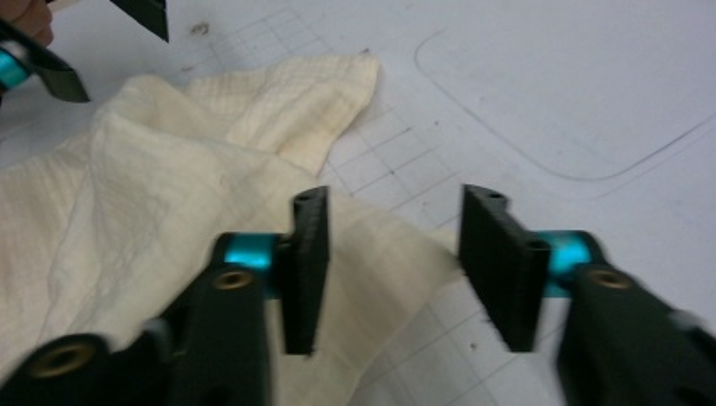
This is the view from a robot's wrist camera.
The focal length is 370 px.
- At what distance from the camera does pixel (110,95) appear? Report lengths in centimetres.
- roughly 27 cm
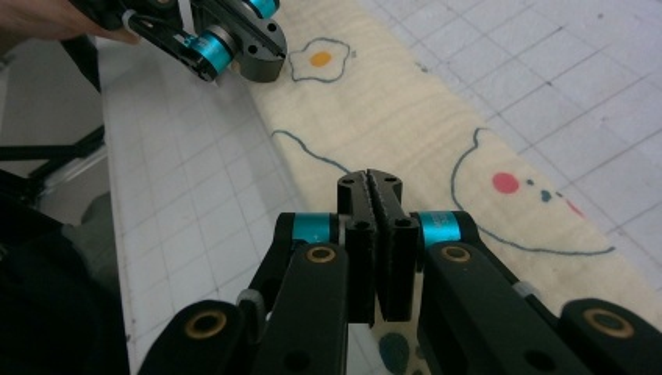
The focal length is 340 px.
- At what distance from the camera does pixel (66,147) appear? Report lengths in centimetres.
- roughly 134 cm
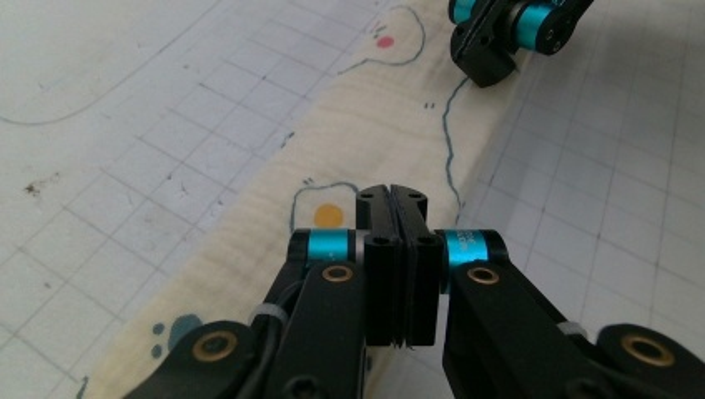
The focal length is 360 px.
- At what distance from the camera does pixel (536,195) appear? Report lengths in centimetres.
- roughly 16 cm
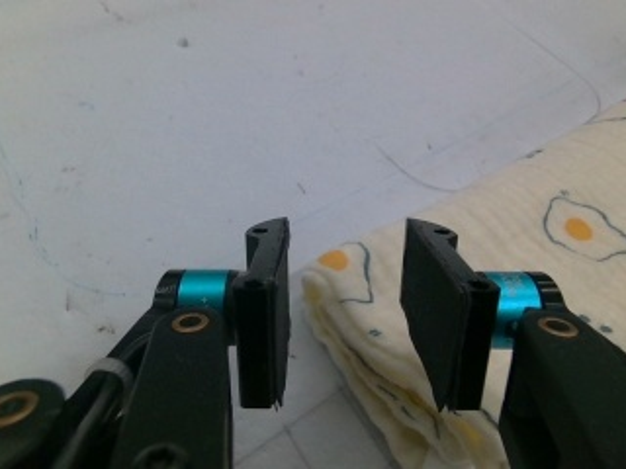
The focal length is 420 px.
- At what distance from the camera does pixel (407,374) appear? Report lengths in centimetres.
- roughly 11 cm
